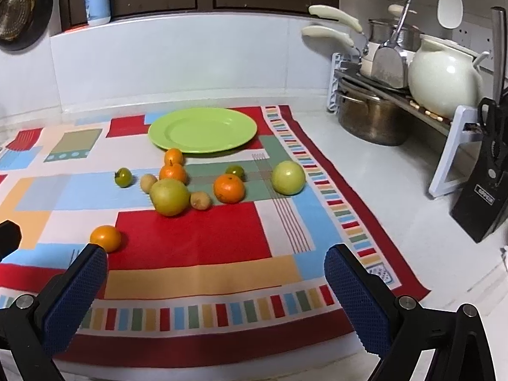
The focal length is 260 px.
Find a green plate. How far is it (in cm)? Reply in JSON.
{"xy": [192, 130], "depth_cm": 55.2}
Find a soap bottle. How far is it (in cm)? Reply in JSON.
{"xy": [97, 1], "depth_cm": 48.0}
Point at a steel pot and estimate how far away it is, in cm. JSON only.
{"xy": [367, 116], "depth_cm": 49.6}
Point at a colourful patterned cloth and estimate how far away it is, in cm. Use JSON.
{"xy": [220, 284], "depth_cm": 24.8}
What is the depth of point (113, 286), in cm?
24.2
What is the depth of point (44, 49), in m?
0.51
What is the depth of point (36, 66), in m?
0.52
